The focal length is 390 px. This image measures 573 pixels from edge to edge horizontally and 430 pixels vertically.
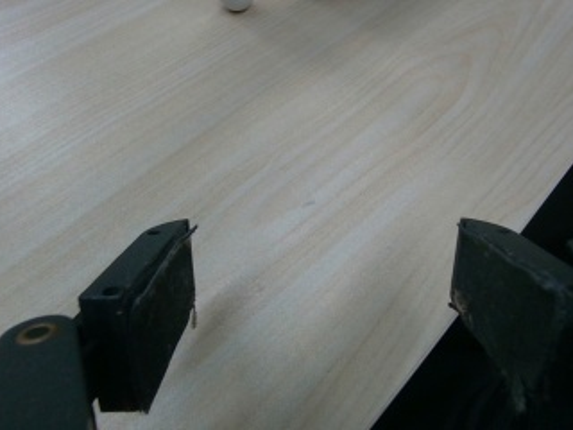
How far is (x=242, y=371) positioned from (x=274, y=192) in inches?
2.42

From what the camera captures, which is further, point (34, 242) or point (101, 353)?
point (34, 242)

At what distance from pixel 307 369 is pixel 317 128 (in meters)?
0.091

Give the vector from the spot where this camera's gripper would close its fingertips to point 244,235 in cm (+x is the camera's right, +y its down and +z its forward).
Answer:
(-2.6, -0.1, 1.9)

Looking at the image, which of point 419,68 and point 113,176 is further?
point 419,68

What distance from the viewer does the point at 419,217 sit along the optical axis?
13.7cm

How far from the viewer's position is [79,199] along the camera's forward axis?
5.47 inches

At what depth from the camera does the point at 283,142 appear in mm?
153

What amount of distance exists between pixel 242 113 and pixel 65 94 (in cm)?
7.6

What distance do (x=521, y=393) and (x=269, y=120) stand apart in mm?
124

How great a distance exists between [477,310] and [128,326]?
71 mm

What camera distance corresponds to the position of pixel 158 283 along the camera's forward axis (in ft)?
0.253

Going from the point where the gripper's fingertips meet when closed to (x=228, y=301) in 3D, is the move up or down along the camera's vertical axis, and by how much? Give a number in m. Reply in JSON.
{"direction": "down", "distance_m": 0.019}

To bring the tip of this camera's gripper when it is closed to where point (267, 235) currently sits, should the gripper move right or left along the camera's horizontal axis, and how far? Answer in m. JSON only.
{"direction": "left", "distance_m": 0.018}

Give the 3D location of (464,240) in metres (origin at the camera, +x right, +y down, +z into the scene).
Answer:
(0.041, 0.006, 0.088)

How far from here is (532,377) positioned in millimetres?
66

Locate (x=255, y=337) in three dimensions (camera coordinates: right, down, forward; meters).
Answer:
(-0.009, 0.037, 0.116)

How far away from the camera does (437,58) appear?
0.584 feet

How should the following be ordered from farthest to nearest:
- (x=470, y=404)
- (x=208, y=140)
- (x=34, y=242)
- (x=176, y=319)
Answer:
(x=208, y=140) → (x=34, y=242) → (x=470, y=404) → (x=176, y=319)

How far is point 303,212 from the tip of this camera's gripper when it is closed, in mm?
26

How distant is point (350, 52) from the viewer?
0.179 metres

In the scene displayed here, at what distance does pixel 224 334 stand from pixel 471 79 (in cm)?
15.0

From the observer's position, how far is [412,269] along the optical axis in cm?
12.7

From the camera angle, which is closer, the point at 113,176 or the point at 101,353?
the point at 101,353

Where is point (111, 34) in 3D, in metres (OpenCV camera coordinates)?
(-0.082, -0.085, 0.184)

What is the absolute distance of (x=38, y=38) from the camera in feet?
0.597

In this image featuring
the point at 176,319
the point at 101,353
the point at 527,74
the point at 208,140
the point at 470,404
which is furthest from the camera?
the point at 527,74
